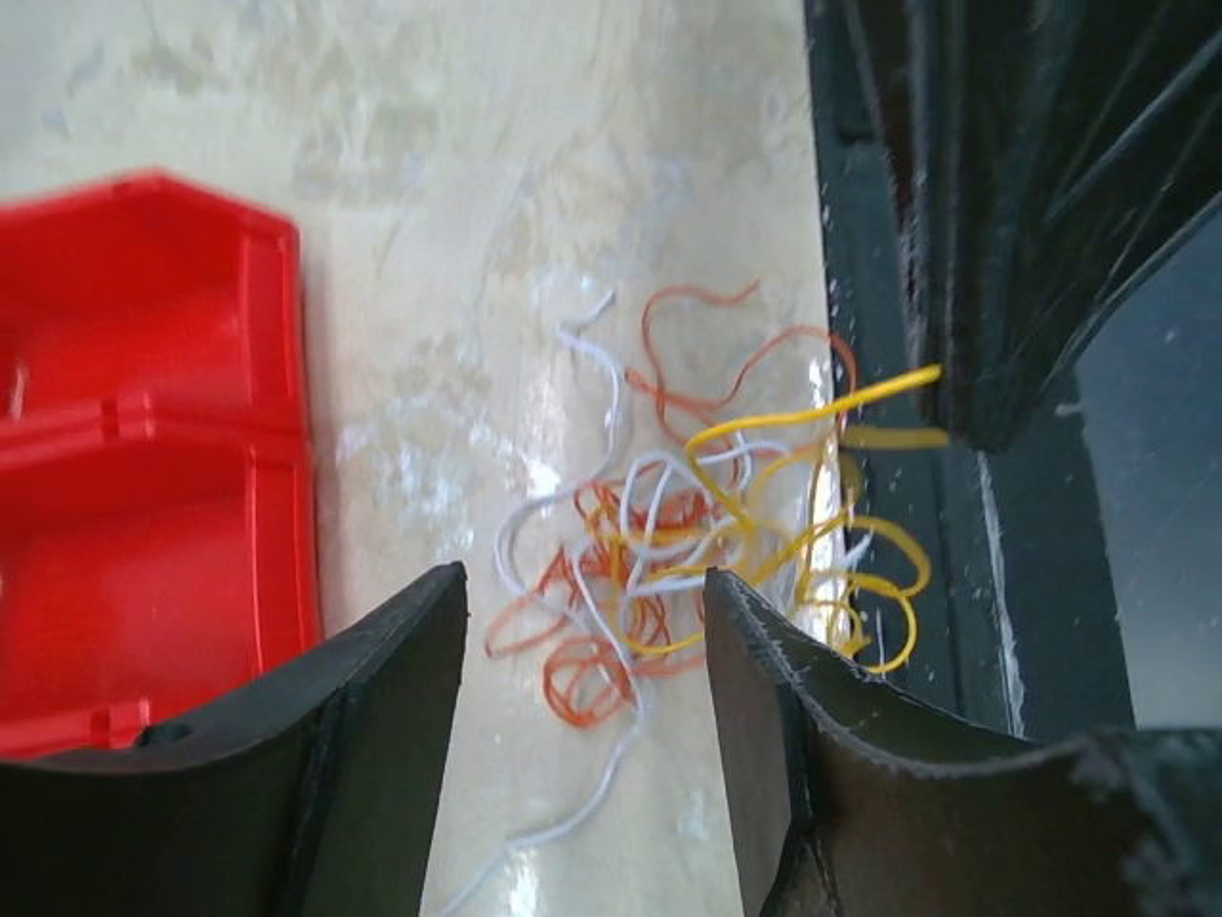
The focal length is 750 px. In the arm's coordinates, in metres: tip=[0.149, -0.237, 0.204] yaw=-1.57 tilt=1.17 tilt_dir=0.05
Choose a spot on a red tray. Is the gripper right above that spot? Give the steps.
Red tray: pixel (159, 587)
Spot straight below the gripper: (645, 660)
Offset right in the picture ≈ -0.233 m
Offset up in the picture ≈ 0.033 m
Picture right, in the arm's axes = (cos(yaw), sin(yaw)) = (cos(-1.57), sin(-1.57)) = (0.001, -1.000)
Picture up, in the arm's axes = (-sin(yaw), cos(yaw)) = (1.000, 0.001)
Move = offset right × picture right + offset up × picture up = -0.233 × (0.001, -1.000) + 0.033 × (1.000, 0.001) = (0.033, 0.233) m
Target = tip + move = (0.149, -0.237) + (0.033, 0.233) = (0.182, -0.004) m
Distance to move = √(0.033² + 0.233²) = 0.235 m
Lined up (within 0.02 m)? 0.235 ≥ 0.02, so no
